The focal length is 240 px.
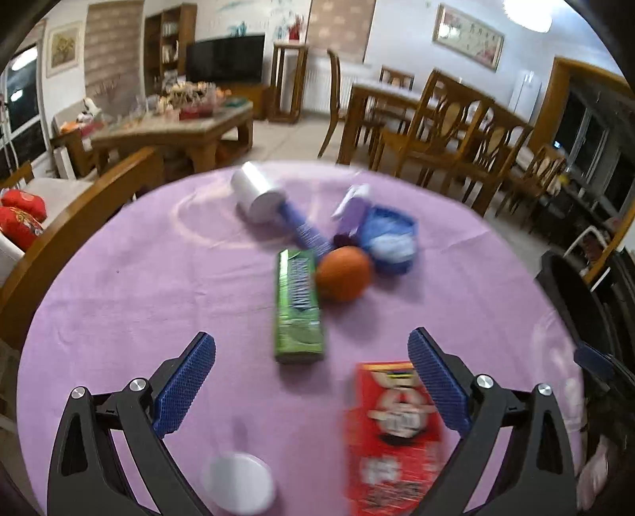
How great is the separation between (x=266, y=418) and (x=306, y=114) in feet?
11.970

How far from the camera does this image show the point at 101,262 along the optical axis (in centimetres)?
15.9

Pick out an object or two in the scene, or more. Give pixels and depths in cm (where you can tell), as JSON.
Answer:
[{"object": "purple tablecloth", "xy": [159, 285], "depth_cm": 16.0}, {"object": "red printed carton", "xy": [393, 432]}, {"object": "orange ball", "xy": [343, 272], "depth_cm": 16.1}, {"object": "green rectangular packet", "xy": [298, 309], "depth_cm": 15.0}]

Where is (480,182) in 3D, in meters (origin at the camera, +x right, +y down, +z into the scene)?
(1.258, -0.624, 1.428)

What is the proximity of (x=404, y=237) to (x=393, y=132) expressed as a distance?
1.661 meters

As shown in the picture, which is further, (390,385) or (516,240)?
(516,240)

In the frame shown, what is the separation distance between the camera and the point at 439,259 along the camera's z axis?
220mm

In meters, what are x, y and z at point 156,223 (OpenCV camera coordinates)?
(-0.150, -0.041, 0.201)

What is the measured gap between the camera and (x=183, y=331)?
5.59 inches

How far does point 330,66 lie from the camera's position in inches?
95.54

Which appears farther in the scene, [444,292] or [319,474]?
[444,292]

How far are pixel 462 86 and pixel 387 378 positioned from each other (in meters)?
1.468

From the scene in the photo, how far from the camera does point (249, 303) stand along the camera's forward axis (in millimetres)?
165

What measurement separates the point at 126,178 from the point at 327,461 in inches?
36.01

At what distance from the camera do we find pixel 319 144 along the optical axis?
231.6 centimetres

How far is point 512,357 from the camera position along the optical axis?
0.151 meters

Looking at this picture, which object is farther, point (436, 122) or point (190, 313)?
point (436, 122)

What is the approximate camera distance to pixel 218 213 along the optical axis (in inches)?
8.76
